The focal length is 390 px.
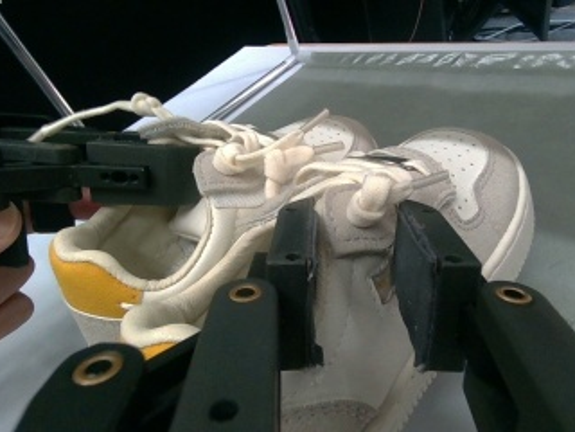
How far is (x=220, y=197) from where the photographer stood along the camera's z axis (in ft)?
0.41

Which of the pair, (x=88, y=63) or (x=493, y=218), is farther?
(x=88, y=63)

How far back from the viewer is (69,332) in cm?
24.8

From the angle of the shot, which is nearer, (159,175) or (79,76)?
(159,175)

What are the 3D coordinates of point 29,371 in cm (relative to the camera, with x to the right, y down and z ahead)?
(-14.6, 8.9, 23.4)

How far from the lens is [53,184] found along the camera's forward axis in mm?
142

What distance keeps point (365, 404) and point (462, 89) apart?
0.29 meters

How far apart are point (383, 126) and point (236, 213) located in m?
0.22

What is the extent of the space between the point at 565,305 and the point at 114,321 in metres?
0.18

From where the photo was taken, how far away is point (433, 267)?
0.230 ft

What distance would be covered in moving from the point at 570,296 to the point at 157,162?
0.588 feet

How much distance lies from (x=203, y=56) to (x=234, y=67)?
0.70 m

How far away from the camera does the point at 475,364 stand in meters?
0.07

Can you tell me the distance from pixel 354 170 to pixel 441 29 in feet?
4.94

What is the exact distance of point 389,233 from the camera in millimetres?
99

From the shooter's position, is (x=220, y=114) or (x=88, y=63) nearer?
(x=220, y=114)

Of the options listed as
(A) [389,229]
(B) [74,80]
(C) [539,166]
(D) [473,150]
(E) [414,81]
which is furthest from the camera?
(B) [74,80]

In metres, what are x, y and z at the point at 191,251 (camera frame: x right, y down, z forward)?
(-0.038, 0.014, 0.159)

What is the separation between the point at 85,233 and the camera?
0.14 meters

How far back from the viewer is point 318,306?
0.297 feet

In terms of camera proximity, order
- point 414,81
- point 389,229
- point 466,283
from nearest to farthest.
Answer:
point 466,283, point 389,229, point 414,81

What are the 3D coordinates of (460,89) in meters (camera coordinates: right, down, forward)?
(0.142, -0.104, 0.308)

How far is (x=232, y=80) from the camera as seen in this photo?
497 mm
